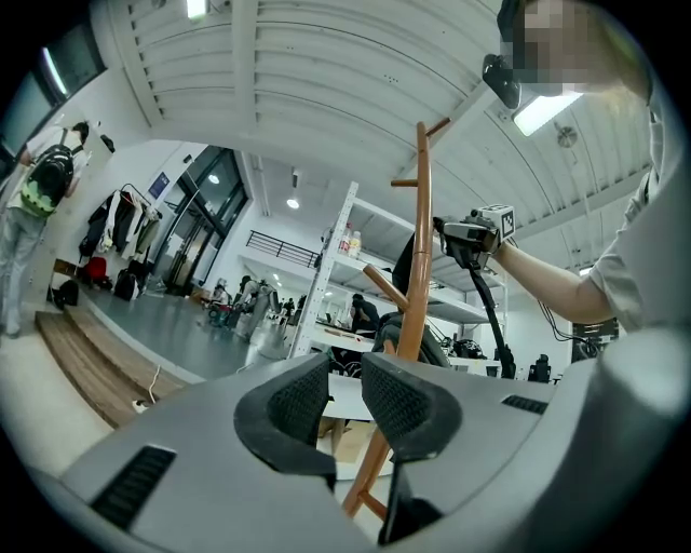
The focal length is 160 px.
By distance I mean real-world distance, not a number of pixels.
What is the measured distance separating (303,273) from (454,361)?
635.0 centimetres

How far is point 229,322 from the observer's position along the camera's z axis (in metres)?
3.017

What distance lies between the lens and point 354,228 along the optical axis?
4.373 feet

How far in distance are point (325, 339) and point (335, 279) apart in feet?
2.190

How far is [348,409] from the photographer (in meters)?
0.813

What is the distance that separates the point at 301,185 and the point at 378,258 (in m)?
4.625

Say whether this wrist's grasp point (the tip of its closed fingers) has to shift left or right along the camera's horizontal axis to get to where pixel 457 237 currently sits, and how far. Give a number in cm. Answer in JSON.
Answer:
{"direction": "right", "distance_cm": 22.4}

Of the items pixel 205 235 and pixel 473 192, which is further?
pixel 205 235

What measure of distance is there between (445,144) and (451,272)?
1.251 meters

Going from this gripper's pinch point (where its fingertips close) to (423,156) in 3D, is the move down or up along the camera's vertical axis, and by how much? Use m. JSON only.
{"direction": "up", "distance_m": 0.365}

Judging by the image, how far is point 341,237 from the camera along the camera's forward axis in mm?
903

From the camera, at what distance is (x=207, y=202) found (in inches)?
139.77

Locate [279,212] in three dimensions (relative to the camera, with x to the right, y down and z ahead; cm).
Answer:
(-294.7, -286.3, 675.4)

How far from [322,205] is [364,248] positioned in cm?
479.9

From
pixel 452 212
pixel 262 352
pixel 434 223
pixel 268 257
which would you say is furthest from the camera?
pixel 268 257

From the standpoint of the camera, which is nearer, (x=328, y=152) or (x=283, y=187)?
(x=328, y=152)

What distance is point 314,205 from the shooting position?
227.79 inches

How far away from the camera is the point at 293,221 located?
23.281ft

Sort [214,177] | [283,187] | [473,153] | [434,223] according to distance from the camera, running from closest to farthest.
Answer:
[434,223] < [473,153] < [214,177] < [283,187]

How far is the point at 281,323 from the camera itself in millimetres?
4871

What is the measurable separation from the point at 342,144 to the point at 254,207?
19.776ft

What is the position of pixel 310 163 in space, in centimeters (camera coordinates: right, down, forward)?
(-39.5, -129.1, 163.5)

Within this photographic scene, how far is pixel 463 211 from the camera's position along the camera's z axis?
1918mm

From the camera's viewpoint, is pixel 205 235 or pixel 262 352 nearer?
pixel 262 352

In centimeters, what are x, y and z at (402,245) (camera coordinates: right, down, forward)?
(50.6, -26.8, 138.4)

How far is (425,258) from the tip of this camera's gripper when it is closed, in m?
0.215

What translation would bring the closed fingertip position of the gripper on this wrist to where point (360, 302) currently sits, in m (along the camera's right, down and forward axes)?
(0.215, 0.345, 2.263)
